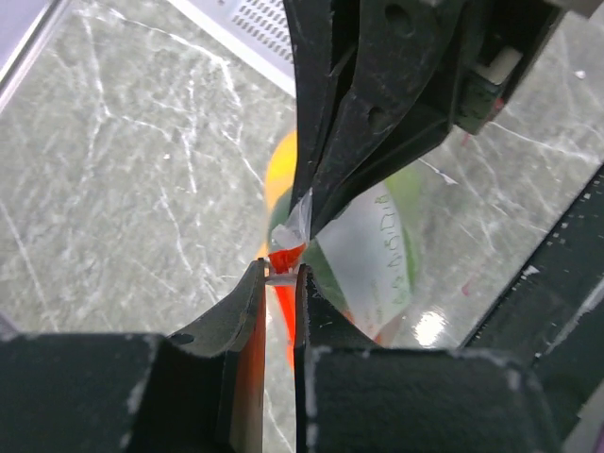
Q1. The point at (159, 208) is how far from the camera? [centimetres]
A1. 49.2 cm

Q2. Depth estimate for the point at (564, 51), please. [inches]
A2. 16.0 in

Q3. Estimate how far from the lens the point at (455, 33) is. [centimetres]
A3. 8.4 cm

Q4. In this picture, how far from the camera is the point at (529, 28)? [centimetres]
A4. 9.8 cm

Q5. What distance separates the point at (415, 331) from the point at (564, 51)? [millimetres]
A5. 353 mm

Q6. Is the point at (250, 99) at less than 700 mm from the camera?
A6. yep

